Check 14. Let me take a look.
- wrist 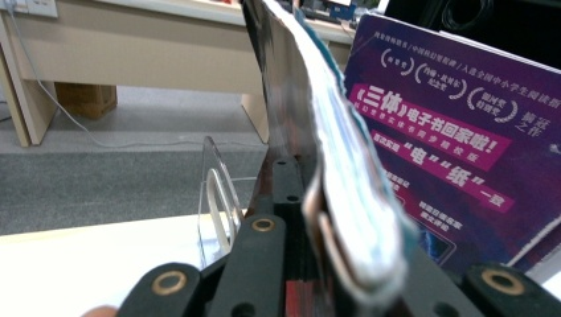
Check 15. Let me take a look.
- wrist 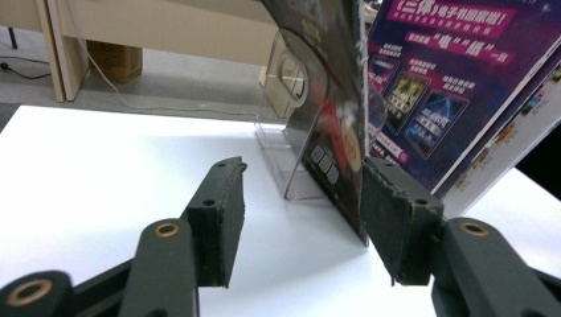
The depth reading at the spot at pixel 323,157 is 0.35 m.
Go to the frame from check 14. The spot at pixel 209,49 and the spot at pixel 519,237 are 1.38 m apart.
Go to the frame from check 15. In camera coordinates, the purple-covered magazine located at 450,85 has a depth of 0.29 m.
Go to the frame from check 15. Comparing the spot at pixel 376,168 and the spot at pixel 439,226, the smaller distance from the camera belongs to the spot at pixel 439,226.
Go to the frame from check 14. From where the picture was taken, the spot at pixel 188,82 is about 1.41 m away.
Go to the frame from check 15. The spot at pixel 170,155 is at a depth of 0.33 m.
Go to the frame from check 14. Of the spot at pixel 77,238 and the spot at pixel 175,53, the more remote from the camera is the spot at pixel 175,53.
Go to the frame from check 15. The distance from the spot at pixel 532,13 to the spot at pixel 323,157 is 0.22 m.
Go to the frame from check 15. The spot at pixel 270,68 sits 0.36 m from the camera.
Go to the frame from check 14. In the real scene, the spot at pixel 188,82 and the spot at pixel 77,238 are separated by 1.21 m, point to point.
